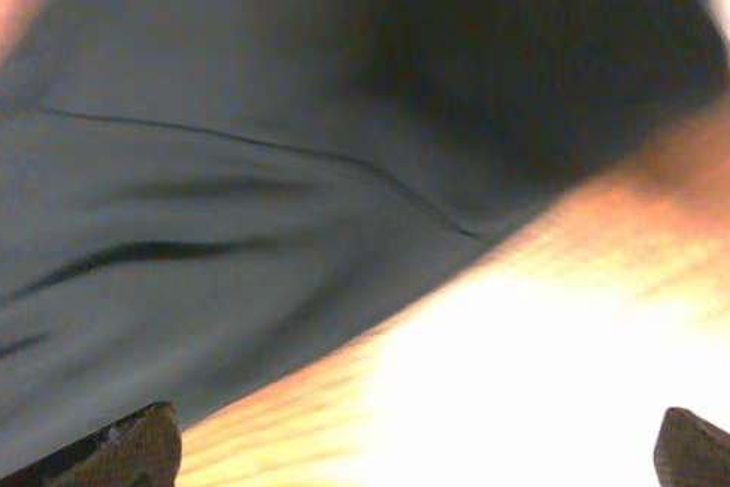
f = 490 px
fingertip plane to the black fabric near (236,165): 0.097 m
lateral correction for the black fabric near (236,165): left
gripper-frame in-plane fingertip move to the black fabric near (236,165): left by 0.064 m, then up by 0.033 m
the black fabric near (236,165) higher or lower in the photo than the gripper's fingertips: higher
